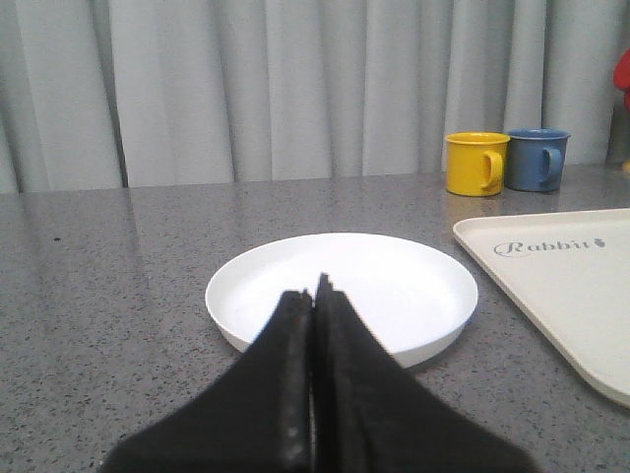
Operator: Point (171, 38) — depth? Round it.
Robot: 64 cm
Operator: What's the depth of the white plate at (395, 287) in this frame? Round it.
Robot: 37 cm
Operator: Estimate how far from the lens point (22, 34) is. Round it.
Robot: 62 cm
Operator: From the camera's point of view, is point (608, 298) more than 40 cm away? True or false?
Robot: False
